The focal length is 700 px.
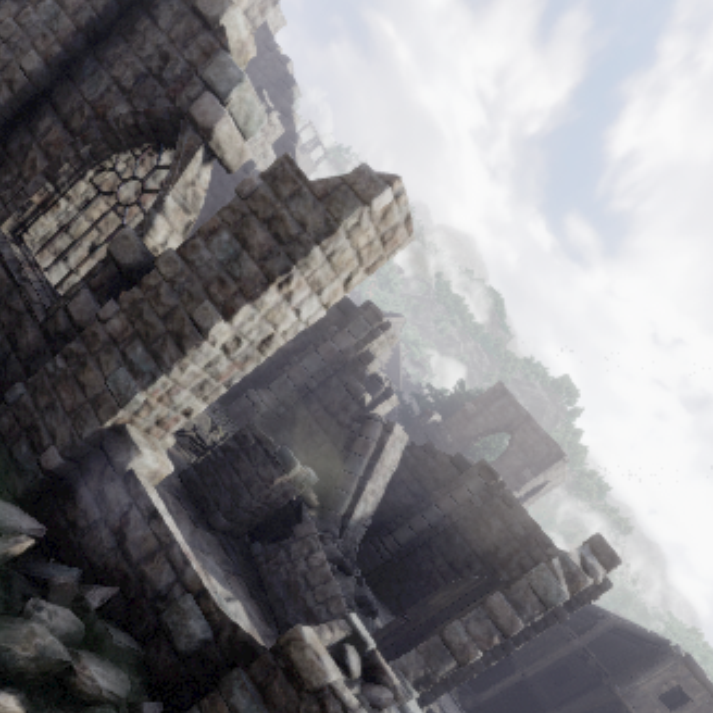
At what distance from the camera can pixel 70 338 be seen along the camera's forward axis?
357 inches

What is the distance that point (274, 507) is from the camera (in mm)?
13596

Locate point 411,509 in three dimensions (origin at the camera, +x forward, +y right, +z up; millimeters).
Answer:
(26213, 1951, -5849)

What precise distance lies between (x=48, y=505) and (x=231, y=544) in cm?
547

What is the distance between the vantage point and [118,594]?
7.48m

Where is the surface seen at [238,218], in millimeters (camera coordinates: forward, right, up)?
(8685, -1491, 1607)

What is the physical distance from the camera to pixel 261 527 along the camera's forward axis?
14.4m

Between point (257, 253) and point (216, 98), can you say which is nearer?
point (257, 253)

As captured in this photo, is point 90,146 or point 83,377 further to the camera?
point 90,146

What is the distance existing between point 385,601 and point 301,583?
13.9m

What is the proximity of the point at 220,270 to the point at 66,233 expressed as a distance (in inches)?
239

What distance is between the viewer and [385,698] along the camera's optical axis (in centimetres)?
717

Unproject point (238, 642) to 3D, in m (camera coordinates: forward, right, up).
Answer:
(7.10, -1.28, -3.12)

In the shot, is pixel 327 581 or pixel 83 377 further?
pixel 327 581

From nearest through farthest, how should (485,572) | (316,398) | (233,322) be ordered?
(233,322) → (316,398) → (485,572)

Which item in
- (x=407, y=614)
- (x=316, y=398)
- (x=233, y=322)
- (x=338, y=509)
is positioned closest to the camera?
(x=233, y=322)

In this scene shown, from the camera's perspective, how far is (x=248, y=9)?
80.7 ft

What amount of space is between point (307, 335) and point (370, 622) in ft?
32.4

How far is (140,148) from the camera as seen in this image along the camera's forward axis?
33.9 feet

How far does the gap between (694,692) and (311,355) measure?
20.5 m

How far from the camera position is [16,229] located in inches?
403

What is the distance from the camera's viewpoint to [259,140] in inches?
1116

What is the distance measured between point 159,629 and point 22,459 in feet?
9.36
